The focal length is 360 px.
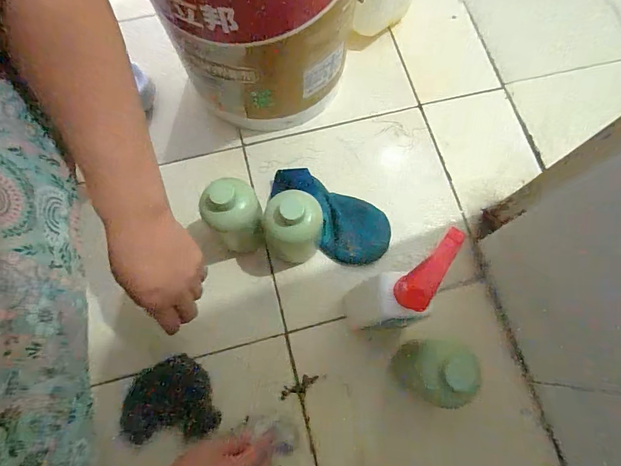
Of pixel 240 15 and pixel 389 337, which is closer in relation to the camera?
pixel 240 15

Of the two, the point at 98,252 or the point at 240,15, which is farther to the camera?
the point at 98,252

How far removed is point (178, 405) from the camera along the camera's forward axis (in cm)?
45.0

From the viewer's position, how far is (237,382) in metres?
0.477

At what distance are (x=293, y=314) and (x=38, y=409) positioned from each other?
32.5cm

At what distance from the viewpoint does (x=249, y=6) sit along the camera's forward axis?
356mm

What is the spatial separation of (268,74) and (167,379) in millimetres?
406

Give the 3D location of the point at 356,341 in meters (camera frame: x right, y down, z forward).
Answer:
(0.063, 0.150, 0.498)

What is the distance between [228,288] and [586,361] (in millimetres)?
470

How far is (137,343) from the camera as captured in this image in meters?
0.475

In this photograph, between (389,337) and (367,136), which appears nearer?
(389,337)

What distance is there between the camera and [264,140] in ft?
1.929

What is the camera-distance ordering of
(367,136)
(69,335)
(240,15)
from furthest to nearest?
(367,136) > (240,15) > (69,335)

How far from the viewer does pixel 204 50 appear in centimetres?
43.0

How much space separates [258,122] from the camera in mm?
584

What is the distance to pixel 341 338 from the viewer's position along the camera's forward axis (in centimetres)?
50.2

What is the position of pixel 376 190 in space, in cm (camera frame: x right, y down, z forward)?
(10.4, -6.7, 57.3)

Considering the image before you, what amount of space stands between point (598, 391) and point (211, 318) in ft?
1.626

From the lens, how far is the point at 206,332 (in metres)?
0.500

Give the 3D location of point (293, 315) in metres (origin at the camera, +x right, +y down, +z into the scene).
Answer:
(-0.024, 0.118, 0.515)

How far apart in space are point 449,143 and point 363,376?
1.279 ft

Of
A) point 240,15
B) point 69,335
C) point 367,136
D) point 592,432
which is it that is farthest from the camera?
point 367,136

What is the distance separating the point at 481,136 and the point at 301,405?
49.7 centimetres
